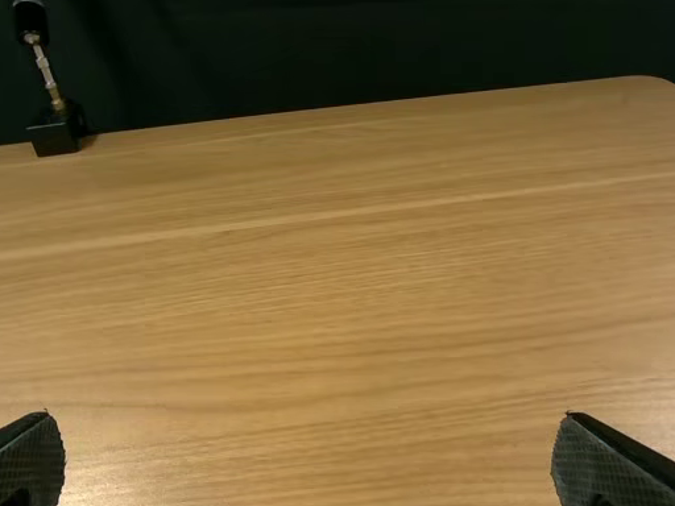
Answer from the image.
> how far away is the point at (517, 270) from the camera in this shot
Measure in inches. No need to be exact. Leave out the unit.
14
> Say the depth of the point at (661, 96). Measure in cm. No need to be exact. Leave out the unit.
57
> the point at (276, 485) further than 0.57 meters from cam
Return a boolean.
false
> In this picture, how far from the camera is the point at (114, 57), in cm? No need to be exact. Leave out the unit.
64
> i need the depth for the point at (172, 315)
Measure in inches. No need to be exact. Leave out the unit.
13
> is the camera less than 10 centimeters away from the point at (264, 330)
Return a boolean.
false
